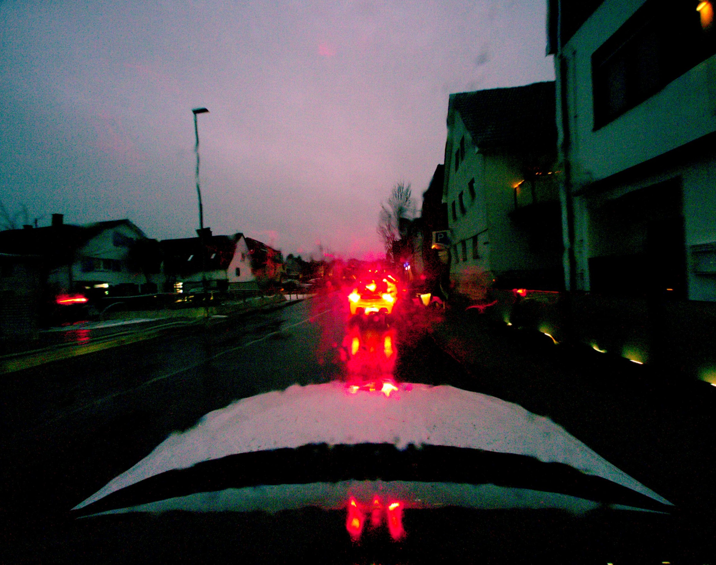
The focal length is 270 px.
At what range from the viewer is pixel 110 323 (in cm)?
1054

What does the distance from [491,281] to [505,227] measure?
2.44 m

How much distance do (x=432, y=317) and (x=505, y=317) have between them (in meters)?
3.55

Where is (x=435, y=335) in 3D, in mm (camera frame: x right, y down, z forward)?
(1908, 1416, 7071)

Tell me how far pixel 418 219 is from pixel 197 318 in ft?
33.4

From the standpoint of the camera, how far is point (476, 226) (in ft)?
44.7

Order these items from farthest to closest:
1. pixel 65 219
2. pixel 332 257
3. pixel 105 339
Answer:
pixel 332 257, pixel 65 219, pixel 105 339

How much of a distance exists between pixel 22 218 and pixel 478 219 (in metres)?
20.5

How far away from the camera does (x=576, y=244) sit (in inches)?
272

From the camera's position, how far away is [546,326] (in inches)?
200

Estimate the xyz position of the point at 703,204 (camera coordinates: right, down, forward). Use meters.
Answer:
(5.52, -1.22, 4.34)

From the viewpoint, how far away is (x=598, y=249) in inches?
259

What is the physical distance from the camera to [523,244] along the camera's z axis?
11886 millimetres

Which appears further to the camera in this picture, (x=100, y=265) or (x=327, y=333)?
(x=100, y=265)

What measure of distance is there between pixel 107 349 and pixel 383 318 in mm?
7755

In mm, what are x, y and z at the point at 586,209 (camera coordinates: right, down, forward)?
(5500, -1729, 6588)

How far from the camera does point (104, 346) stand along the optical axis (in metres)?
6.70

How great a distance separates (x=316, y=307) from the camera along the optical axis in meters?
15.6

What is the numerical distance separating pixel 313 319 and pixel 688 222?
10.1 m

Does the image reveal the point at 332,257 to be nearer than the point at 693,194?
No

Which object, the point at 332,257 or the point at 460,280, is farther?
the point at 332,257

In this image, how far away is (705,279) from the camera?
14.4 feet

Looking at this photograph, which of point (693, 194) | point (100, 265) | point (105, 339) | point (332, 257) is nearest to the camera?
point (693, 194)
